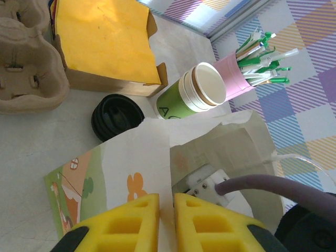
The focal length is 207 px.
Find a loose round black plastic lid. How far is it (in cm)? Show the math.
Position in the image: (116, 116)
Edge pixels: (91, 125), (136, 104)
Span in pixels = √((136 − 91)² + (125 − 104)²) = 50 px
True span ≈ 9.0 cm
Distance from the camera = focal length × true span ÷ span in pixels = 207 × 9.0 ÷ 50 = 37.3 cm
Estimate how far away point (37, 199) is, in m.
0.277
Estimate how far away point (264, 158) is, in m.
0.194
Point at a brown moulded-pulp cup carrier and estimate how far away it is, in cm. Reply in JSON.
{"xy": [26, 68], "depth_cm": 29.7}
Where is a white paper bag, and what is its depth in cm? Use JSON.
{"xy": [131, 163], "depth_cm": 12.9}
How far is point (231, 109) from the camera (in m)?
0.776
